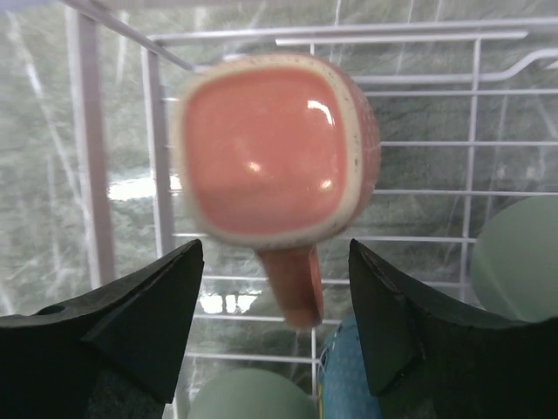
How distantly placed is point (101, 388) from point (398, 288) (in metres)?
0.07

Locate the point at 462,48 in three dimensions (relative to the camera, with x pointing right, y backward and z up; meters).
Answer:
(0.111, -0.212, 0.099)

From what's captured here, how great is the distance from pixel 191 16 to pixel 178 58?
40mm

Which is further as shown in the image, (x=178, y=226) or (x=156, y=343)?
(x=178, y=226)

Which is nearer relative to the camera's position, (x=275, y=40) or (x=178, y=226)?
(x=275, y=40)

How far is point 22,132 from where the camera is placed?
0.842ft

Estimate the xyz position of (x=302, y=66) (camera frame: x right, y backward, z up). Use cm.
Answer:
(0.4, -8.2, 3.4)

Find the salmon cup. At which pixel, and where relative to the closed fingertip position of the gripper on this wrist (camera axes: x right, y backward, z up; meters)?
(270, 148), offset (0.002, 0.063, 0.033)

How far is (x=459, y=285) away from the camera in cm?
23.6

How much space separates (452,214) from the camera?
22.9 centimetres

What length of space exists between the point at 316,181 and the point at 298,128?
0.01 metres

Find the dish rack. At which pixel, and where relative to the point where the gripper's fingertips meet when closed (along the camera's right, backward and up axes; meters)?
[87,157], offset (-0.073, 0.014, 0.038)

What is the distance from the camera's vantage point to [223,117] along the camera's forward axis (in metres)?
0.09

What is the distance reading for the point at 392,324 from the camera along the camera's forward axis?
0.280 feet

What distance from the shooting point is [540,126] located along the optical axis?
21.4 cm

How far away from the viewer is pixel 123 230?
0.26 m

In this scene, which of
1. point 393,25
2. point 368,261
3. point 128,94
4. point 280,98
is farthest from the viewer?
point 128,94

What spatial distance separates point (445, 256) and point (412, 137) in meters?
0.08

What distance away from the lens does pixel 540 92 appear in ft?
0.69
